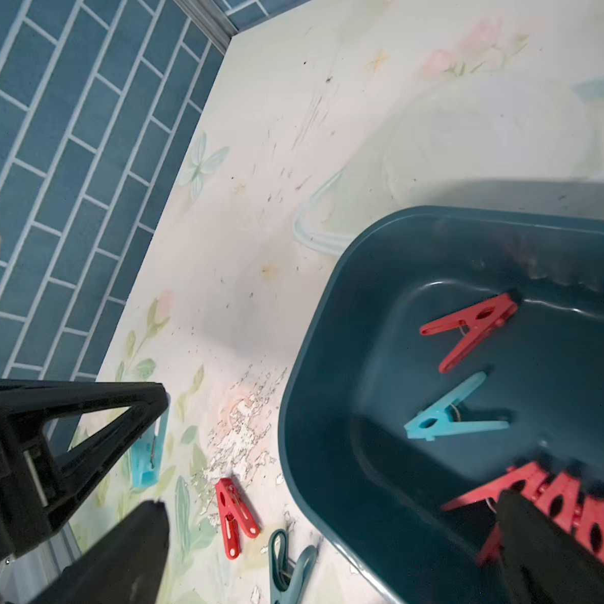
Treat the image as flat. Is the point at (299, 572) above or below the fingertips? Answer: below
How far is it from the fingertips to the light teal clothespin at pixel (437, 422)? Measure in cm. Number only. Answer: 12.6
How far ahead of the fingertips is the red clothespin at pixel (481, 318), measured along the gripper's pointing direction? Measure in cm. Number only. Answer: 12.5
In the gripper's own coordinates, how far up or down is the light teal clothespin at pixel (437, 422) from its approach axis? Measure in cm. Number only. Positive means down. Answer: +5.4
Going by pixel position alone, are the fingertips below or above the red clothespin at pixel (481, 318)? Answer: below
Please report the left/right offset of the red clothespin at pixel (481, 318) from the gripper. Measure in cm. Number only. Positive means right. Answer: +9.6
